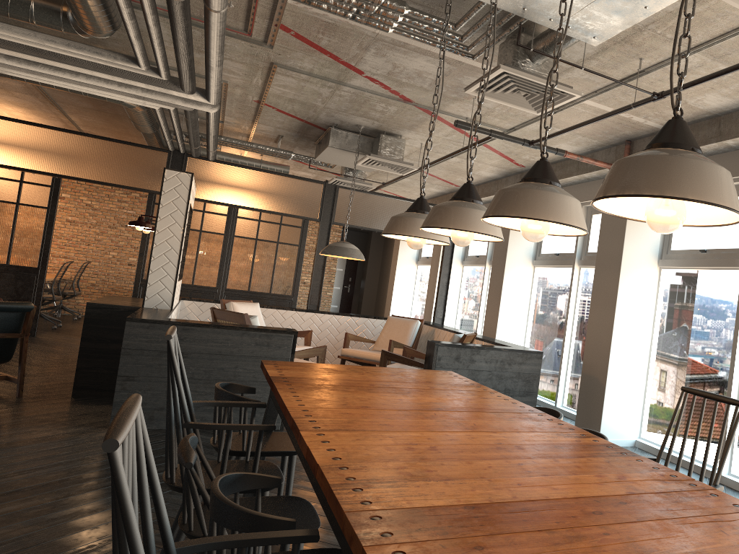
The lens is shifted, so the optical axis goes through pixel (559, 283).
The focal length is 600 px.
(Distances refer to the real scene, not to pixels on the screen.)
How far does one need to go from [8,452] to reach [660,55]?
4.83 m

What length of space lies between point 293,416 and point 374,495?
2.86 feet

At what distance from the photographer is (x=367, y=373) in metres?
3.43

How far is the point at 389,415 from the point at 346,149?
565 cm

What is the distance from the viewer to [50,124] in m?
9.21

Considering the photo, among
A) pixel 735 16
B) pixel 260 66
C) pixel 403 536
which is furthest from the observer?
pixel 260 66

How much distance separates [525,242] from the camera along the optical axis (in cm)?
852

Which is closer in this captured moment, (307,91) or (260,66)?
(260,66)

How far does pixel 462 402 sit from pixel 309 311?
615 centimetres

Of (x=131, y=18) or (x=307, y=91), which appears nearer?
(x=131, y=18)

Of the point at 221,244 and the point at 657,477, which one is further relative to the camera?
the point at 221,244

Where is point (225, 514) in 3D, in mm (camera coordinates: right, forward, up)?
(-810, 1458, -563)

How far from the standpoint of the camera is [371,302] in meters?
15.7

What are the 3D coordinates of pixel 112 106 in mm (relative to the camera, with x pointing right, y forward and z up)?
(-5641, 7555, 2224)

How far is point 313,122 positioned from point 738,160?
492 centimetres

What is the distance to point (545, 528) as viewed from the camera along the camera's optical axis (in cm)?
139

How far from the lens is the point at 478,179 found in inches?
366

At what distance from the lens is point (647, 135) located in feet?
19.6

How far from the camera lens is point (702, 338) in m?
5.60

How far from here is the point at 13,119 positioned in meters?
7.21

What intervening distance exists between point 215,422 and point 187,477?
1098 mm

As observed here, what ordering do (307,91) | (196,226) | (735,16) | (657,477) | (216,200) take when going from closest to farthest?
(657,477), (735,16), (307,91), (216,200), (196,226)

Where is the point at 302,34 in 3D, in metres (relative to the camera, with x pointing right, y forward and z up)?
(-1.95, 4.54, 1.88)
